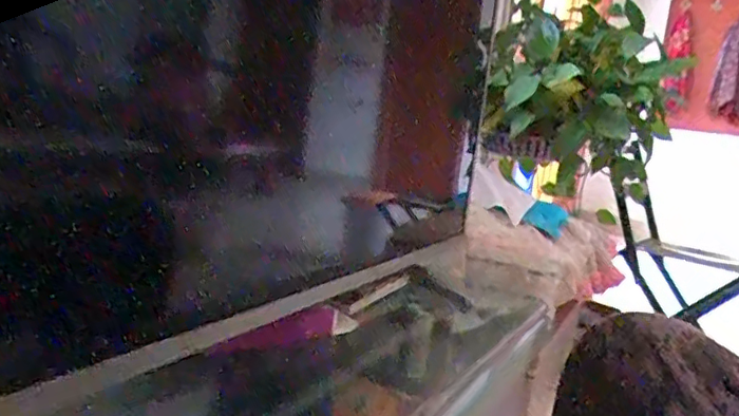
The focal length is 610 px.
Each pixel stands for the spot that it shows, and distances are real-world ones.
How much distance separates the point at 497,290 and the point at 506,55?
744 mm

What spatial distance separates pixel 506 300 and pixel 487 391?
22.6 centimetres

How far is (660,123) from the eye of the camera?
1.694 m

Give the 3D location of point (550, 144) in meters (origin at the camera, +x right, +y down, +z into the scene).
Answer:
(0.476, -0.168, 1.590)

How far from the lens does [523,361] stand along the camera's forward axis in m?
1.068

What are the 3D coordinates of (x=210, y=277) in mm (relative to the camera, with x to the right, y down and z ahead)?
(-124, 54, 482)

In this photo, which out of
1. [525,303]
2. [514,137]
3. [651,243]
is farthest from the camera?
[651,243]

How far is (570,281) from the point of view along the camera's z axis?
1.141 metres

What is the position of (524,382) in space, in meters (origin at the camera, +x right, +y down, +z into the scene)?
(0.270, 0.304, 1.062)

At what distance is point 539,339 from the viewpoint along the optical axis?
42.66 inches

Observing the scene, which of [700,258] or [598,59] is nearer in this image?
[598,59]

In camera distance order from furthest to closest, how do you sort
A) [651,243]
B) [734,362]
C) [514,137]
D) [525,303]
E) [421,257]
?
[651,243] > [514,137] > [525,303] > [421,257] > [734,362]

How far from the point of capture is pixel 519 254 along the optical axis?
120.5 cm

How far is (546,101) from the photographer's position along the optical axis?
1.525 m

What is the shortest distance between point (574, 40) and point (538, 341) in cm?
87.3

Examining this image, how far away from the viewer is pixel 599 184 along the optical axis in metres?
1.752

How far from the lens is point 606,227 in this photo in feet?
5.883

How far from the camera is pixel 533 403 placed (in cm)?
106.3

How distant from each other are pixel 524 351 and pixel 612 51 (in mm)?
950

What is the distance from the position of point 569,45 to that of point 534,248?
63.4 cm

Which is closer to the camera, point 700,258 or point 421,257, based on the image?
point 421,257

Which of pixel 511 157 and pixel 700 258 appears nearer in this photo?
pixel 511 157

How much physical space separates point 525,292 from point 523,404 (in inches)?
9.06
